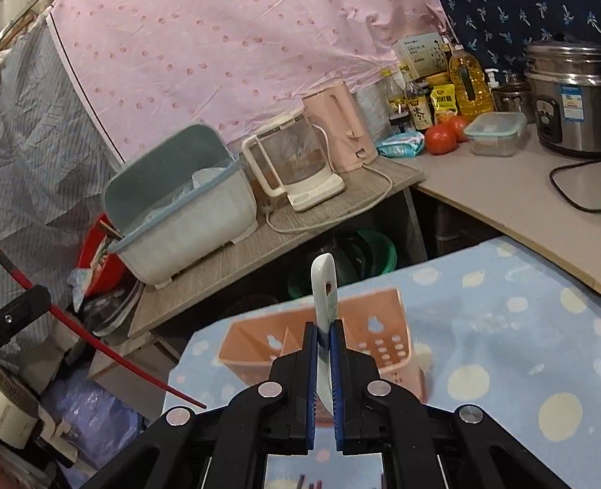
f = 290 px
The spot at pixel (168, 78) — depth? Roughly is fine. The depth is 74 cm.
I want to know how far the spot at pixel (392, 370) is from the camera. Roughly is fine. Close to 23 cm.
closest to cam between the spot at pixel (244, 162) and the spot at pixel (393, 419)? The spot at pixel (393, 419), I think.
Order the spot at pixel (100, 442) and the spot at pixel (540, 294) by distance to the camera: which is closest? The spot at pixel (540, 294) is nearer.
